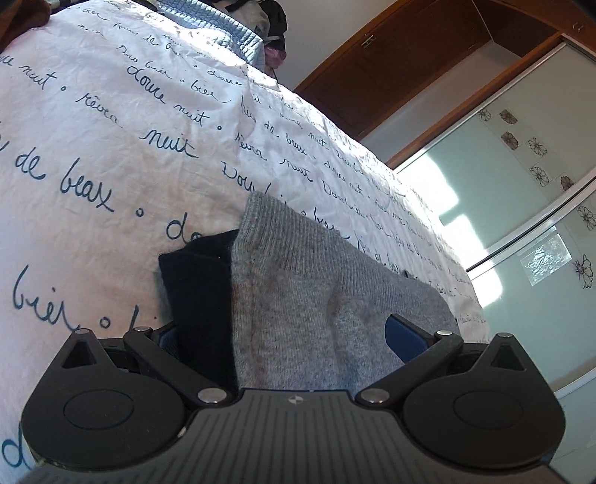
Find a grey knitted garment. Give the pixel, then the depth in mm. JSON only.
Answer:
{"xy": [317, 290], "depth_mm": 192}

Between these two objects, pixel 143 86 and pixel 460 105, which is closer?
pixel 143 86

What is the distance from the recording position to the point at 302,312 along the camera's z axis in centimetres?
16.6

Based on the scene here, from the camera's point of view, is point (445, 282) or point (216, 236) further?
point (445, 282)

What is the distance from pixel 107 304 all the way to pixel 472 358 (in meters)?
0.151

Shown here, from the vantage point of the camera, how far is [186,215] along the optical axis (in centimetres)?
16.1

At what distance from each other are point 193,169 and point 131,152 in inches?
1.87

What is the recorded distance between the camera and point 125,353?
0.266ft

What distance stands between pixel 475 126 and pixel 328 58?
4.527 feet

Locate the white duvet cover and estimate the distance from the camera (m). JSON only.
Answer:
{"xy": [111, 148], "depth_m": 0.137}

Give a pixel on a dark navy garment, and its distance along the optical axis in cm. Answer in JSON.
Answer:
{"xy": [201, 298], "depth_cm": 12.2}

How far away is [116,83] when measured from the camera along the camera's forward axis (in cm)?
15.7

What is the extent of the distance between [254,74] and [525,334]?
130.3 cm

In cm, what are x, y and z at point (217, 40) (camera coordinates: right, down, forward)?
(-17.4, -47.6, 47.9)

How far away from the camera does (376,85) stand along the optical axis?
215.2cm

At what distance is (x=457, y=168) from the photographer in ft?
4.230

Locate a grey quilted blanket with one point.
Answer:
(231, 33)

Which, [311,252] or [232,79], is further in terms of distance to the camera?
[232,79]

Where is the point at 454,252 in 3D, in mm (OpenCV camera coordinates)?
(526, 9, 808)

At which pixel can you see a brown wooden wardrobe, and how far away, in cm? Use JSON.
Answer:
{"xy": [391, 70], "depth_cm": 202.8}

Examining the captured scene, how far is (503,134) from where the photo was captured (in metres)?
1.088

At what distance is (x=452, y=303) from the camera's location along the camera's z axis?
0.498m
